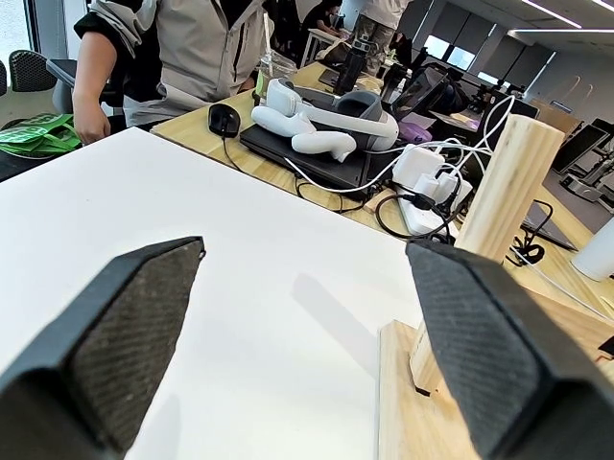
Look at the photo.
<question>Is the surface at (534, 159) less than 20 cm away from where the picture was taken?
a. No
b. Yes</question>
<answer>b</answer>
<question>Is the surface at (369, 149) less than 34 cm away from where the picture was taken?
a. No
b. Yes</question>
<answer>a</answer>
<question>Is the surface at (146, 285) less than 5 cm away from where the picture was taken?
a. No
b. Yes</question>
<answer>a</answer>
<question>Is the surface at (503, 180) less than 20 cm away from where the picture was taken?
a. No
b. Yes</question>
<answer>b</answer>
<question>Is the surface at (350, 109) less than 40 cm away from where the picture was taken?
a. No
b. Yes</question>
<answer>a</answer>
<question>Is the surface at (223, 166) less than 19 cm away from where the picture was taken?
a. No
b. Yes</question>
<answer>a</answer>
